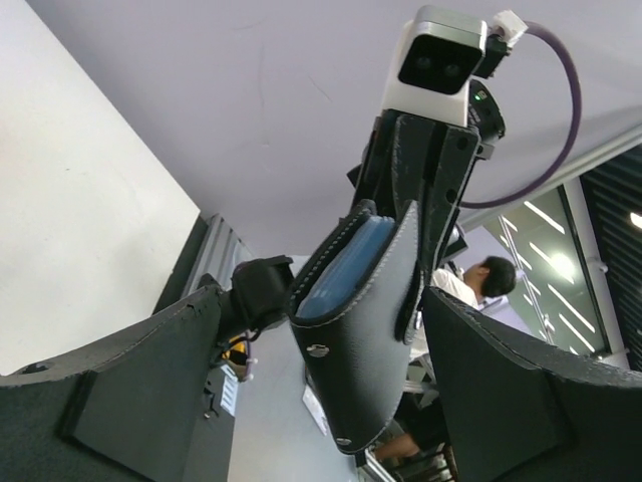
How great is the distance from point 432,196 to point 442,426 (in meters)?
3.387

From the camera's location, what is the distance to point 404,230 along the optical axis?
16.6 centimetres

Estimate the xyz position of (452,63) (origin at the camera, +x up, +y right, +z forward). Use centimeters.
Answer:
(10.9, 7.7, 23.2)

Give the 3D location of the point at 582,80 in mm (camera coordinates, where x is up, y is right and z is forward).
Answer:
(305, 476, 715)

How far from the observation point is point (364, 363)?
0.159 metres

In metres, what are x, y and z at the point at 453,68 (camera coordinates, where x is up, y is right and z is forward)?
(0.107, 0.079, 0.235)

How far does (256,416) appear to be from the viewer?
571mm

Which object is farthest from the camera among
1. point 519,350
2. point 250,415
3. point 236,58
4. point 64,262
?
point 236,58

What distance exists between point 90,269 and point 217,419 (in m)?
0.230

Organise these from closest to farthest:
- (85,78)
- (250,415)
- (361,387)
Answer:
(361,387)
(250,415)
(85,78)

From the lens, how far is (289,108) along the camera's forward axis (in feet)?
2.388

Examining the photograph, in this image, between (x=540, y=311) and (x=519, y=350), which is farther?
(x=540, y=311)

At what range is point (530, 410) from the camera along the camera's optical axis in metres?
0.070

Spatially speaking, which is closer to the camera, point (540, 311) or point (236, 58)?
point (236, 58)

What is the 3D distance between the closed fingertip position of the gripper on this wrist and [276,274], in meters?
0.368

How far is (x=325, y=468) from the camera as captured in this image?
2.224 ft

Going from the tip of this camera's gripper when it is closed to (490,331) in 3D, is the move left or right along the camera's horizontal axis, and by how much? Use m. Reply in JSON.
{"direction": "right", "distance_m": 0.042}

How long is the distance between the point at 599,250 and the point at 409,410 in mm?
2662

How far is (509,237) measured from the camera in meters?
2.966

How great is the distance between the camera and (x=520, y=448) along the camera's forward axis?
0.243 ft

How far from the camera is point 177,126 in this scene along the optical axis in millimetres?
723

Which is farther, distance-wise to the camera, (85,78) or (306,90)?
(306,90)

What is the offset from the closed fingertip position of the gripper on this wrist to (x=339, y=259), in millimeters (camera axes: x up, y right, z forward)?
(12, 8, 5)

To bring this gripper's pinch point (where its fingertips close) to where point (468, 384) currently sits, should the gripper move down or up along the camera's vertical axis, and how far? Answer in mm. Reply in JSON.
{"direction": "down", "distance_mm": 18}

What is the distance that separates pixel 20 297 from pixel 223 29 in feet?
1.721

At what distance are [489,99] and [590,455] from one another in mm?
311

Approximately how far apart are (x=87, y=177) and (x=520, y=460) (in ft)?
1.830
